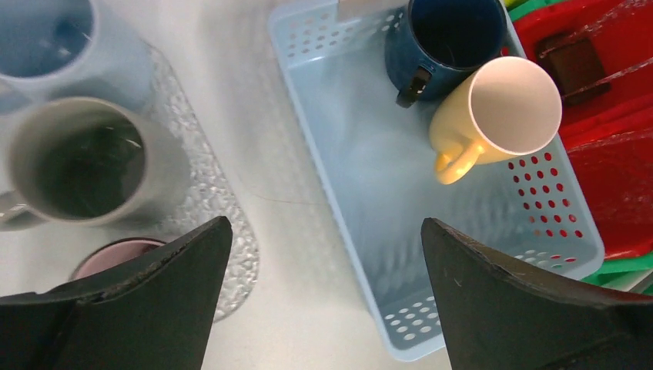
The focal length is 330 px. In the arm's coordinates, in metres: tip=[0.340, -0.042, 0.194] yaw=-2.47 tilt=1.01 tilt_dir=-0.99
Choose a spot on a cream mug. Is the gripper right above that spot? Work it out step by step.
Cream mug: pixel (495, 122)
Going straight down, the gripper lands at: (301, 229)
Error right in the image ≈ 0.178 m
Error up in the image ≈ 0.096 m
Image right, in the arm's axes = (cos(yaw), sin(yaw)) = (cos(-2.47), sin(-2.47)) = (-0.783, -0.622)
Image up, in the arm's axes = (-sin(yaw), cos(yaw)) = (0.622, -0.783)
Move = error right × image right + error up × image up = 0.178 × (-0.783, -0.622) + 0.096 × (0.622, -0.783) = (-0.080, -0.186) m
Goal = tip + move = (0.340, -0.042) + (-0.080, -0.186) = (0.260, -0.228) m
Distance to move = √((-0.080)² + (-0.186)²) = 0.202 m
Lined up (within 0.02 m)? 0.202 ≥ 0.02, so no
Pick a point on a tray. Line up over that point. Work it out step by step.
Tray: pixel (515, 206)
Going straight down, the gripper lands at: (301, 229)
Error right in the image ≈ 0.234 m
Error up in the image ≈ 0.022 m
Image right, in the arm's axes = (cos(yaw), sin(yaw)) = (cos(-2.47), sin(-2.47)) = (-0.783, -0.622)
Image up, in the arm's axes = (-sin(yaw), cos(yaw)) = (0.622, -0.783)
Move = error right × image right + error up × image up = 0.234 × (-0.783, -0.622) + 0.022 × (0.622, -0.783) = (-0.170, -0.163) m
Goal = tip + move = (0.340, -0.042) + (-0.170, -0.163) = (0.170, -0.205) m
Distance to move = √((-0.170)² + (-0.163)²) = 0.236 m
Lined up before the move (within 0.02 m)? 0.236 ≥ 0.02, so no
